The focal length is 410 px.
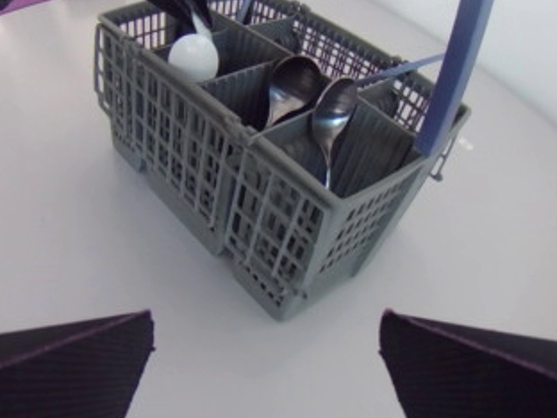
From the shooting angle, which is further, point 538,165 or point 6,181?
point 538,165

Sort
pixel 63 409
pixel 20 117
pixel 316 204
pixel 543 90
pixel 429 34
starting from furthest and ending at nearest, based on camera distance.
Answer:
pixel 429 34 → pixel 543 90 → pixel 20 117 → pixel 316 204 → pixel 63 409

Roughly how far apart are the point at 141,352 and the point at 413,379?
2.68 inches

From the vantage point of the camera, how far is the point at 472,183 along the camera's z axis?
0.388 meters

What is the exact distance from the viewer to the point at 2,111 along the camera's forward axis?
32.9 centimetres

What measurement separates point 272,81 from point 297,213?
0.096 meters

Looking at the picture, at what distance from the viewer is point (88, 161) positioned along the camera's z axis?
30.7 cm

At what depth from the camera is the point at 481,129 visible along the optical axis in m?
0.471

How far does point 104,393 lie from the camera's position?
0.075 meters

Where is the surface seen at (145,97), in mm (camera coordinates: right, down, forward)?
(-80, -67, 229)

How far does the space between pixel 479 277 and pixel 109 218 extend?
0.965ft

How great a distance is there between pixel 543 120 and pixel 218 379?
62.5cm

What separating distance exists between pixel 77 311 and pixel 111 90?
15.5 cm

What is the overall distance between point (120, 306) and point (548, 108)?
681 millimetres

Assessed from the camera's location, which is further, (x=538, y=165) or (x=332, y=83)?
(x=538, y=165)

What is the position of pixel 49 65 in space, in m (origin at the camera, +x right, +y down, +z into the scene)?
(-0.262, -0.167, 0.392)

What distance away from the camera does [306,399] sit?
0.716ft

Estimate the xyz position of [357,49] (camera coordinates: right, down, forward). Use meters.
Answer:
(0.059, -0.118, 0.279)

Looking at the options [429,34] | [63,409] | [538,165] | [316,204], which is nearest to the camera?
[63,409]

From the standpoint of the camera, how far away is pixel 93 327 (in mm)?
75

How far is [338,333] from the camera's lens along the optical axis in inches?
9.90

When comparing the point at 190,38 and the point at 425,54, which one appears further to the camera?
the point at 425,54

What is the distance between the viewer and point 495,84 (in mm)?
588
